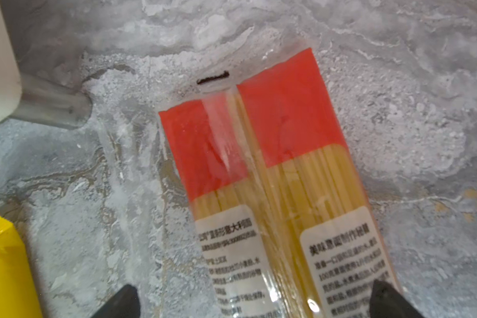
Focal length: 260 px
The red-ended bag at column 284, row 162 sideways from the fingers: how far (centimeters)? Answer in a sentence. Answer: Laterally, the red-ended bag at column 284, row 162 lies away from the gripper tips by 1.3 cm right.
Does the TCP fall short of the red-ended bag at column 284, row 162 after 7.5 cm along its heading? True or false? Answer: False
